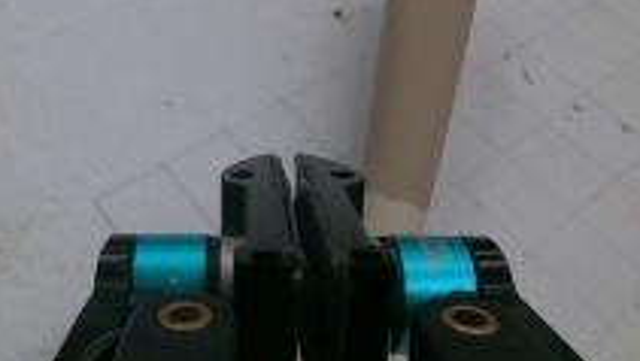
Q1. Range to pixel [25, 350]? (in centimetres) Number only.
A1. 12.8

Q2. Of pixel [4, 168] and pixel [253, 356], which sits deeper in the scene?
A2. pixel [4, 168]

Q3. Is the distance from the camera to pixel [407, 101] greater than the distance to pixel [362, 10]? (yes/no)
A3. No

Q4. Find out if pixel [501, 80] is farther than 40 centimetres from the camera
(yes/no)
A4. No

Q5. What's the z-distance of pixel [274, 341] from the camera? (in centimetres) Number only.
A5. 7.4

